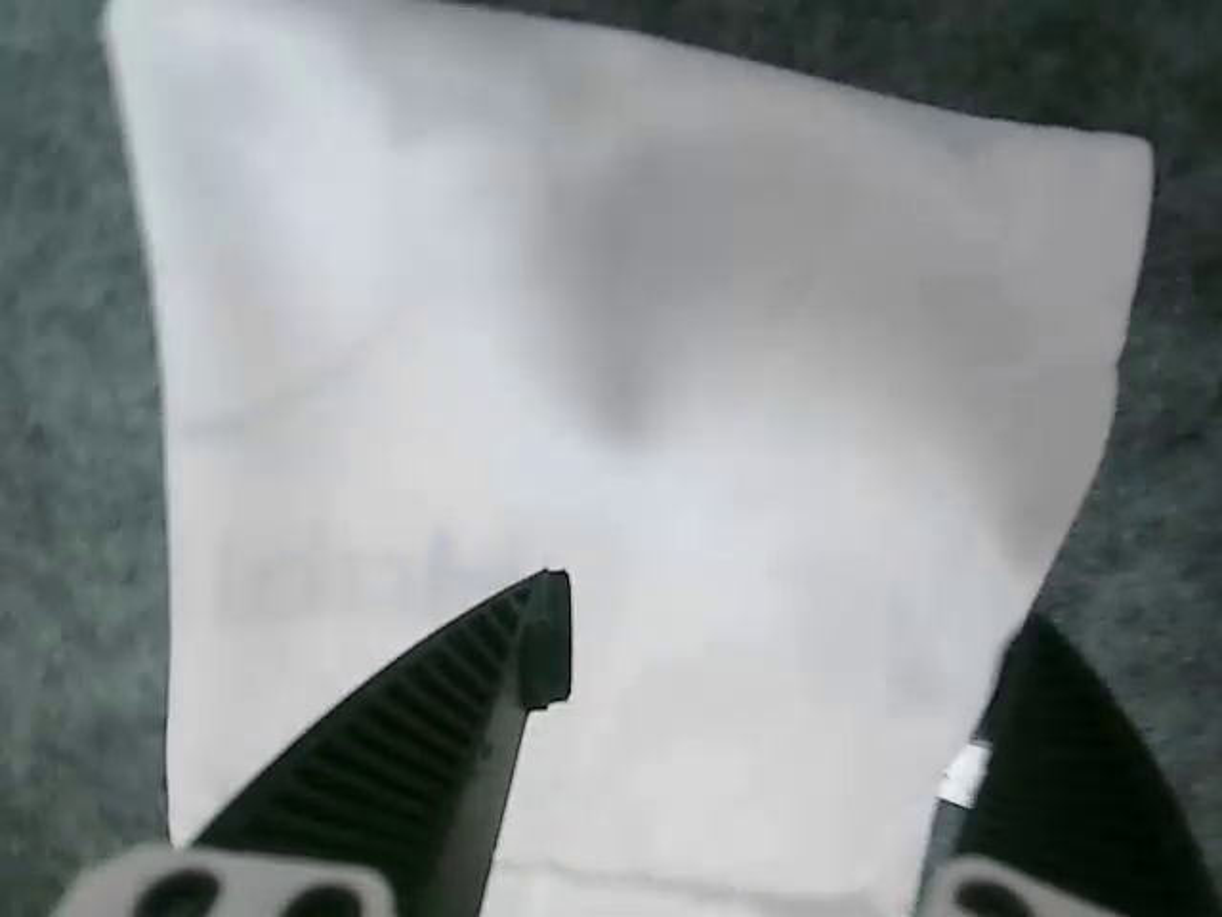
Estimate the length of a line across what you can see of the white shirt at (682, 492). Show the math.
Actual span ~ 17.3 cm
Endpoints: (164, 411), (1056, 552)
Apparent span = sqrt((1056 - 164)**2 + (552 - 411)**2) = 903 px
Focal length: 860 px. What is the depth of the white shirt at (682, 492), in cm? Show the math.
Distance = focal length * actual span / apparent span = 860 * 17.3 / 903 = 16.5 cm
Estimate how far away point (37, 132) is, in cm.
15.2
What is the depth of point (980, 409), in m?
0.155
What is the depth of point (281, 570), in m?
0.178
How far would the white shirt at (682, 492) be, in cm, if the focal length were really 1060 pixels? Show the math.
Distance = focal length * actual span / apparent span = 1060 * 17.3 / 903 = 20.3 cm
